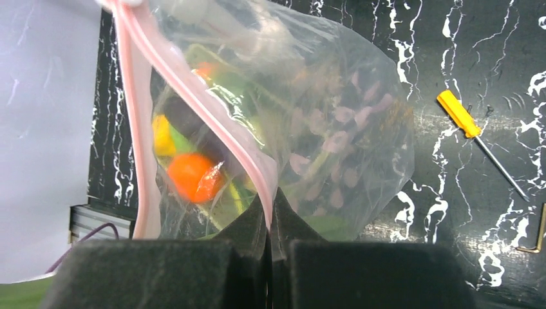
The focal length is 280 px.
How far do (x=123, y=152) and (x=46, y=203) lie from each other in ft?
0.731

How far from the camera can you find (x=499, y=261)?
34.2 cm

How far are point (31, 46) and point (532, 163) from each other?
91.0 cm

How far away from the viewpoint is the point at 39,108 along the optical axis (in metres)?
0.620

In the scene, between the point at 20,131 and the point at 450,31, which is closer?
the point at 450,31

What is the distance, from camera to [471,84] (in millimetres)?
358

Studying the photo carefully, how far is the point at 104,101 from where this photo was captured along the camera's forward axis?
0.680 meters

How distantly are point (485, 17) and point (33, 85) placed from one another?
2.757 feet

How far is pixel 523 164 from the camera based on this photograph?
33.4 cm

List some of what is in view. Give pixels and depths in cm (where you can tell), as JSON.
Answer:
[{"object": "yellow-handled screwdriver", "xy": [459, 112], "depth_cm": 35.1}, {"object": "orange fruit", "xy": [192, 177]}, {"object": "clear bag", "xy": [351, 96]}]

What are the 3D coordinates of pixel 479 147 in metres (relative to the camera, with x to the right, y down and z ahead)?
(0.263, -0.012, 0.353)

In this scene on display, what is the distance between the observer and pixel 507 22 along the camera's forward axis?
1.129 feet

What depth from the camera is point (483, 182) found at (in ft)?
1.149

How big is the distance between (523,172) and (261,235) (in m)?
0.394

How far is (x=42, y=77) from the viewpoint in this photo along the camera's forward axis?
2.036 ft

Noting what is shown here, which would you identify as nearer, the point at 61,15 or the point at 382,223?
the point at 382,223

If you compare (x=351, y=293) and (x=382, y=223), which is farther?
(x=382, y=223)

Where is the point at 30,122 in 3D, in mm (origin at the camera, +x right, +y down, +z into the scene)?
(-536, -77, 609)
